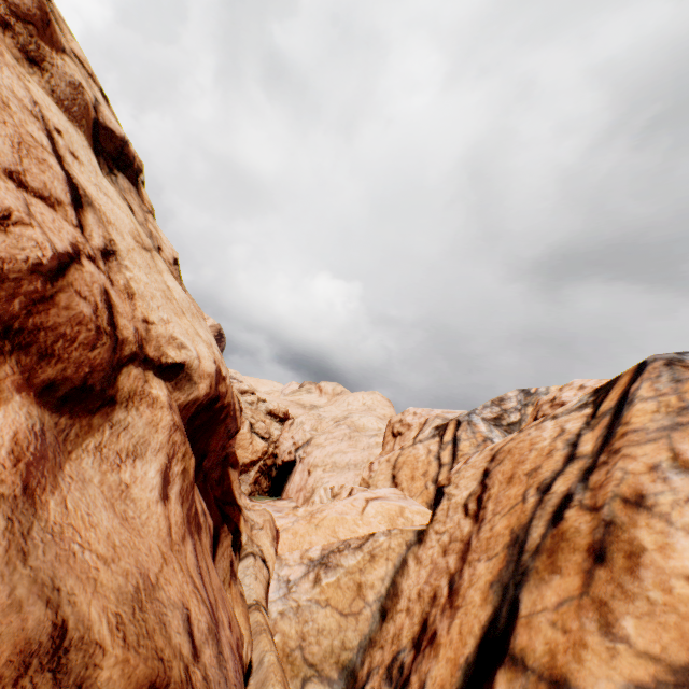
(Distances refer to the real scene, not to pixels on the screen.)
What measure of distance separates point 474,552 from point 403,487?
539 inches

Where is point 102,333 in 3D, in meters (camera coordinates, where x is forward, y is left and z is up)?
(4.00, 2.80, 0.13)

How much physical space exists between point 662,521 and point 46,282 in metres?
8.69

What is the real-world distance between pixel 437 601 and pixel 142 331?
1044cm

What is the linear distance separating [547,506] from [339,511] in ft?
48.4

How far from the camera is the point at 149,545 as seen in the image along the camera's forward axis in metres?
3.85

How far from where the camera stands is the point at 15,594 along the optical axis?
2.04 metres

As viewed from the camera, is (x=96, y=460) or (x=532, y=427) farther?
(x=532, y=427)

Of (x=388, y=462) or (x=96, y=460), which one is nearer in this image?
(x=96, y=460)

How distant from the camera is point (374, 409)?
42.0 m

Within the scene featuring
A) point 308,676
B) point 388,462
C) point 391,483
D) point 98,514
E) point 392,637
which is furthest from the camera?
point 388,462

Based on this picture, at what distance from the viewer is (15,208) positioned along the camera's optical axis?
10.3 ft

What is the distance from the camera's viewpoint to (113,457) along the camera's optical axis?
13.1 ft

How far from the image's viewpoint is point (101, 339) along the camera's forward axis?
393cm

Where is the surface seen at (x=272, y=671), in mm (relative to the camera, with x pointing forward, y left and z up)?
(9297, 1932, -8818)

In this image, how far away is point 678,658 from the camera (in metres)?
4.07

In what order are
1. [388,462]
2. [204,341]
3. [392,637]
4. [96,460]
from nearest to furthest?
[96,460], [204,341], [392,637], [388,462]

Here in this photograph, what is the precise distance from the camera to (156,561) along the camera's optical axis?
148 inches

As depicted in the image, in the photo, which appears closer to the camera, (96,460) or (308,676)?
(96,460)

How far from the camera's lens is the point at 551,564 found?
6516 millimetres

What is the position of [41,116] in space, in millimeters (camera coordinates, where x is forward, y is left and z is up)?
(5023, 4419, 3320)

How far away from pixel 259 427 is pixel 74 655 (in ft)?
123

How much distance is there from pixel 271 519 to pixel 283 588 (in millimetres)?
4380
